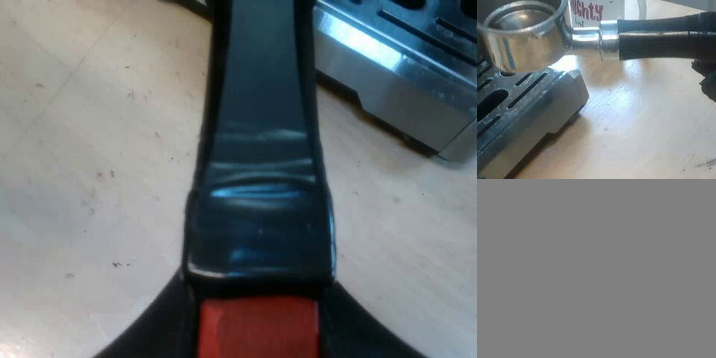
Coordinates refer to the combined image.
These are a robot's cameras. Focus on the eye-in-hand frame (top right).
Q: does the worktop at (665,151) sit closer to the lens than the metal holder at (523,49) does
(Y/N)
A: N
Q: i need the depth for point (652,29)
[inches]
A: 10.8
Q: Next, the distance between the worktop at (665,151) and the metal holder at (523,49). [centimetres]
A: 24.2
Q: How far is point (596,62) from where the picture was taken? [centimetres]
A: 59.1
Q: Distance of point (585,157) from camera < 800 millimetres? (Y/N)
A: Y
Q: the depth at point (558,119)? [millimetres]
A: 461
